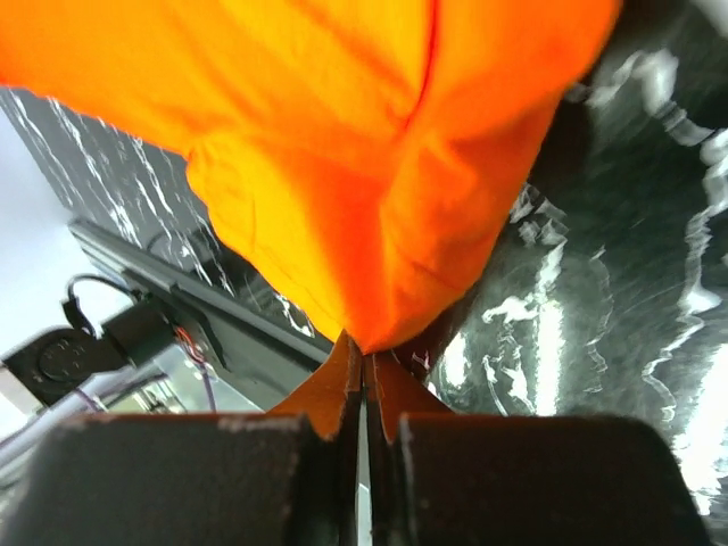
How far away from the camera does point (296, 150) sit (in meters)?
0.17

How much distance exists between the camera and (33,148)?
0.54 m

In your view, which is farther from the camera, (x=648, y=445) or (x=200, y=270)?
(x=200, y=270)

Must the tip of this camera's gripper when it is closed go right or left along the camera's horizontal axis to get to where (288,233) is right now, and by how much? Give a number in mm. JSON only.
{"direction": "left", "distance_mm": 30}

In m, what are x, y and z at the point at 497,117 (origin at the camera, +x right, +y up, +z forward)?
(0.033, 0.041, 0.114)

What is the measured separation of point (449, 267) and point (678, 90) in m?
0.07

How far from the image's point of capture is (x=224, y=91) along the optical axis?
0.19 m

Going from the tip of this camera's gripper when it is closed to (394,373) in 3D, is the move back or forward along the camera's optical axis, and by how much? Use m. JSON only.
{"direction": "back", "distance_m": 0.047}

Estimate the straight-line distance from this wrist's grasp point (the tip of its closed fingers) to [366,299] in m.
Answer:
0.01

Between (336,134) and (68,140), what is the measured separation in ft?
1.29

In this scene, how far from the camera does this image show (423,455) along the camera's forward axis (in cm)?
3.3

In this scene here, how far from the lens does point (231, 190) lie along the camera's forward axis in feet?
0.70

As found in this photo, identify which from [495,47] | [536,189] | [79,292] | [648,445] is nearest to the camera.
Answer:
[648,445]

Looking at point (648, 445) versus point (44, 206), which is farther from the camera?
point (44, 206)

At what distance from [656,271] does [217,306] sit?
13.80 inches

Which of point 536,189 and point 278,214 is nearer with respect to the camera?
point 536,189

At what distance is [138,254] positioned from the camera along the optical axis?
48.4 cm

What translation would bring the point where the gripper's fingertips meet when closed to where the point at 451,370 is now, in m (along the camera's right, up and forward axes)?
(0.041, -0.024, 0.061)

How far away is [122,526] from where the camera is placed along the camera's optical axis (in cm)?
3.0

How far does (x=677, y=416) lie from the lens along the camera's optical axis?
0.14 meters

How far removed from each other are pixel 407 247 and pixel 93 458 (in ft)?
0.37

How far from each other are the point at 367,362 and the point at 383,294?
0.04m

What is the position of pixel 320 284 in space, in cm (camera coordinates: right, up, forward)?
(-1.8, -0.3, 16.4)

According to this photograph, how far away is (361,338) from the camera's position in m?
0.13

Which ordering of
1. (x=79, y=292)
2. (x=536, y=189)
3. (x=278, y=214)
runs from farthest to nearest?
(x=79, y=292), (x=278, y=214), (x=536, y=189)

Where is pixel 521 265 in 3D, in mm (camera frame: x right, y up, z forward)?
(51, 4, 149)

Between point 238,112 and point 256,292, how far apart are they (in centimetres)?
15.6
